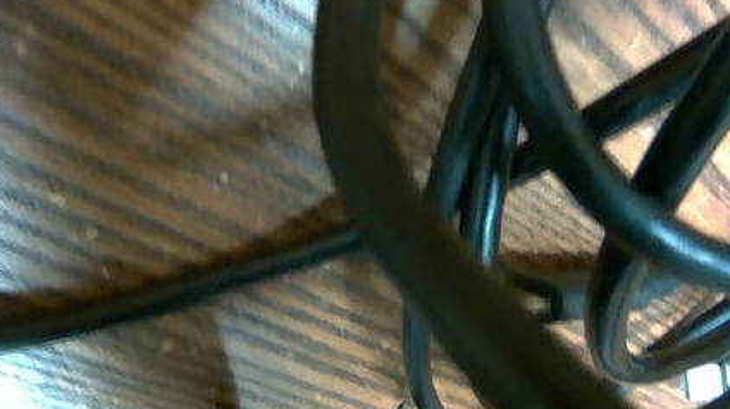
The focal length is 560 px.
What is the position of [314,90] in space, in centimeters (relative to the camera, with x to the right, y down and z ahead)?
(-0.7, -1.4, 7.2)

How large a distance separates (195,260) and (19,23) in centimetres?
3.6

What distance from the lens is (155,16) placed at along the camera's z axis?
0.208 feet

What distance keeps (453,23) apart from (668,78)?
33mm

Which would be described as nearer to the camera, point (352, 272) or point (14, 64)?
point (14, 64)

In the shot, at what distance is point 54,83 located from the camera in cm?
6.2

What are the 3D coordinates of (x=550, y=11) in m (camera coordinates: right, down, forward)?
(0.024, -0.025, 0.077)

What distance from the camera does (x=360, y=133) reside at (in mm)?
69

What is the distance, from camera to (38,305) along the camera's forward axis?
7.2 cm

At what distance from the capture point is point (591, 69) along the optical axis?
8.7 cm

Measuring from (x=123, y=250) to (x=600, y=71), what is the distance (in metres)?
0.074

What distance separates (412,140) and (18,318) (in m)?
0.060

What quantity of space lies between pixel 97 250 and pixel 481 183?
53 mm

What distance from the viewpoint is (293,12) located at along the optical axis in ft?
0.225

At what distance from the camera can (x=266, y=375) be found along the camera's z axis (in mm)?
91

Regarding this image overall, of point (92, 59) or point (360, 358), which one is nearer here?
point (92, 59)

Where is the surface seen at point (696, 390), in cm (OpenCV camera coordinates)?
(7.6, 4.3, 13.1)

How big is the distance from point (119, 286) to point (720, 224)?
10.9 cm

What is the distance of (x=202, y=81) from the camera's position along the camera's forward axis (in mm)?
68

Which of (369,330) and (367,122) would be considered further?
(369,330)

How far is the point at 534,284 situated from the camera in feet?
0.327
